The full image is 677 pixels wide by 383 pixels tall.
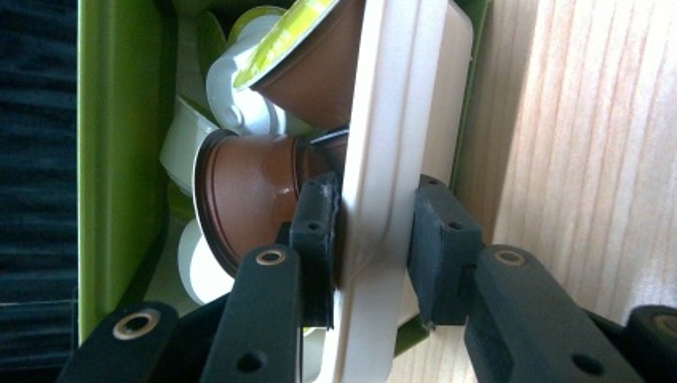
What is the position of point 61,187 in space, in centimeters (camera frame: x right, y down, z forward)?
(-126.5, -1.6, 157.3)

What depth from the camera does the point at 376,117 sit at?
0.083m

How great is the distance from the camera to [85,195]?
0.101 metres

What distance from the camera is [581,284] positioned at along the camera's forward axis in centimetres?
9.3

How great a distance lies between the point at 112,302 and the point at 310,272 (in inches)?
2.81

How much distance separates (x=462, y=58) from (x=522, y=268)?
0.081 m

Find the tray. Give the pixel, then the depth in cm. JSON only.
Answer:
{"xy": [391, 160], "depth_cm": 8.7}

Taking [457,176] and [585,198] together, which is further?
[457,176]

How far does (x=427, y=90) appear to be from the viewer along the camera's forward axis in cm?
8.7

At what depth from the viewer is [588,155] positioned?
0.093m

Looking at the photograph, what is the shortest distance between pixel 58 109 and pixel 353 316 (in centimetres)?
193.8

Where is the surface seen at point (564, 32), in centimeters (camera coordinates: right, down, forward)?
(6.7, -4.7, 10.1)

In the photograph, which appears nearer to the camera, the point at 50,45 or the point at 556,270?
the point at 556,270

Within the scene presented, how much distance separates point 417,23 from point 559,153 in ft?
0.189

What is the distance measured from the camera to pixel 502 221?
0.119 metres

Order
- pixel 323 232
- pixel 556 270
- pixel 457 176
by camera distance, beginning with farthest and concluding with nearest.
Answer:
pixel 457 176 > pixel 556 270 > pixel 323 232

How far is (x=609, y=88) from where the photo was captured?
8.9 centimetres

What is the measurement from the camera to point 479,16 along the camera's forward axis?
0.125m
